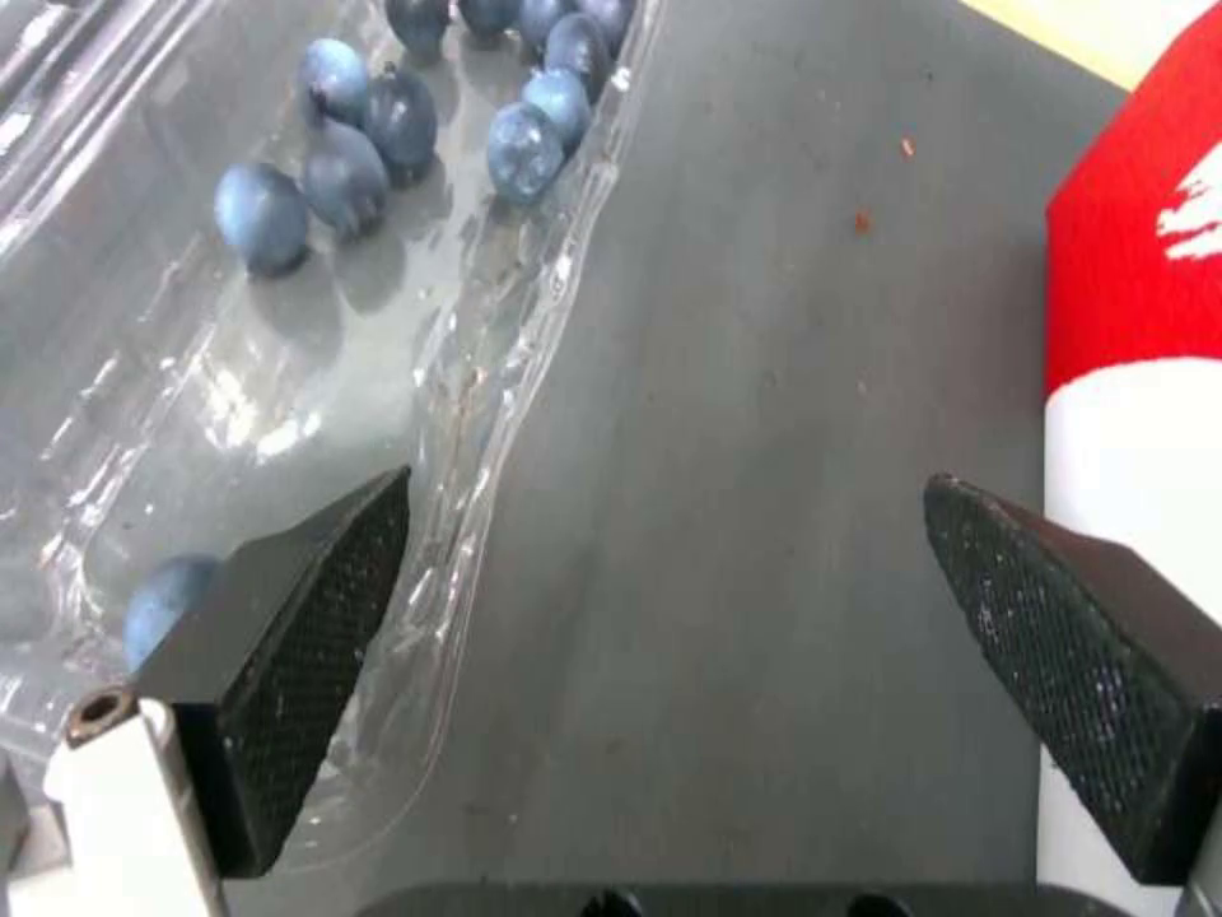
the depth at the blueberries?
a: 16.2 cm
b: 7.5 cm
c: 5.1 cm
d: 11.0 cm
a
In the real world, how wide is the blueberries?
1.8 cm
